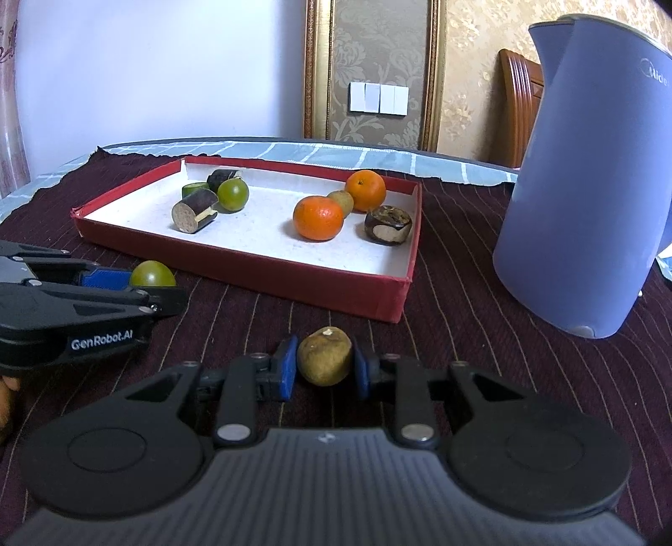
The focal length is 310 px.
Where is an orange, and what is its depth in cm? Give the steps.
Location: (318, 216)
Endpoints: (293, 215), (343, 221)
Size in pixels = sqrt((343 - 293)^2 + (221 - 215)^2) = 50 px
Physical size: about 4.2 cm
Distance from the camera = focal length * physical size / size in pixels = 310 * 4.2 / 50 = 26.0 cm
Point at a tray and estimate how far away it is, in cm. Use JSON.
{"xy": [234, 253], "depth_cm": 19.1}
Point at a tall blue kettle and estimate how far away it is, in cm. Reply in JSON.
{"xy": [584, 232], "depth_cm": 15.2}
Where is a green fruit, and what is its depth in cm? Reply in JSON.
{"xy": [232, 192], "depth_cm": 30.0}
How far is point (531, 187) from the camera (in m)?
0.193
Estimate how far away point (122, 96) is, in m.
0.814
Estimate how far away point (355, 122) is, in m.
0.851
